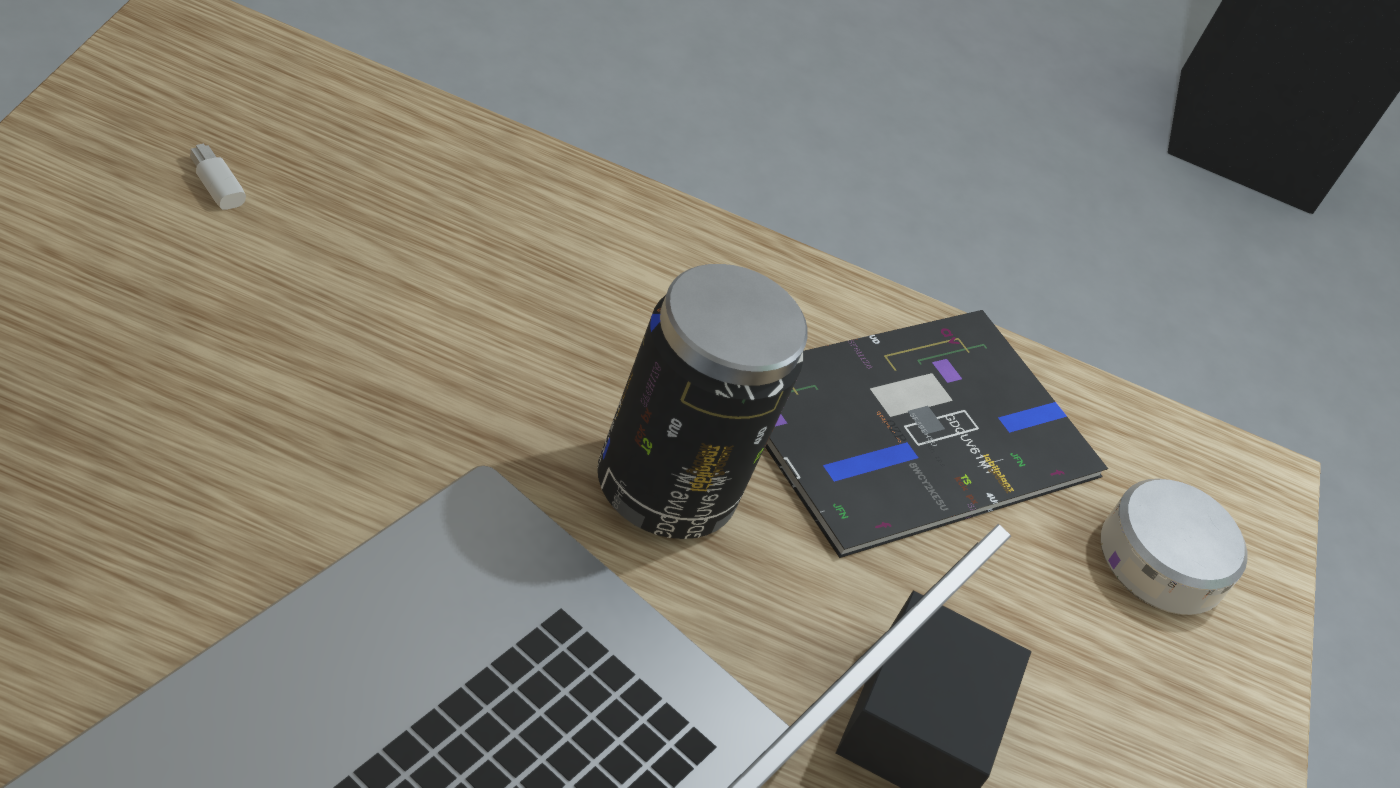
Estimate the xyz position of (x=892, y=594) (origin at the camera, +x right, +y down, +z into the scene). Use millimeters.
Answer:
(112, 116, 1027)

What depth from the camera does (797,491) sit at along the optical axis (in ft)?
3.47

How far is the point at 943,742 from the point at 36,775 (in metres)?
0.44

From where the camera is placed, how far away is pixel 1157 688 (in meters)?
1.03

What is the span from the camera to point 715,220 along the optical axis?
3.966 ft

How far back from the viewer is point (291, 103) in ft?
3.83

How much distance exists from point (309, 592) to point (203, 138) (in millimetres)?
363

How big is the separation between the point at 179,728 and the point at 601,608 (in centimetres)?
22.8

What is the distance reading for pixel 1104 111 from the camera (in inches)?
101.45

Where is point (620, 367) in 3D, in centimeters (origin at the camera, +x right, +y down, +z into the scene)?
(-4.9, -1.6, 108.9)

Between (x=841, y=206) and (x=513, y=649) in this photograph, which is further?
(x=841, y=206)

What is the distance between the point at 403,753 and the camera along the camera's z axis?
854 millimetres

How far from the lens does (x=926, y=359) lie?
1.16 m

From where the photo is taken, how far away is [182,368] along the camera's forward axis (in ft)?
3.25

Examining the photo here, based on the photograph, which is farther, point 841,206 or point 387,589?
point 841,206

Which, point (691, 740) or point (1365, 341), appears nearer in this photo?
point (691, 740)

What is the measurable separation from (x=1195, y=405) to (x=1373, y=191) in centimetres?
67.7
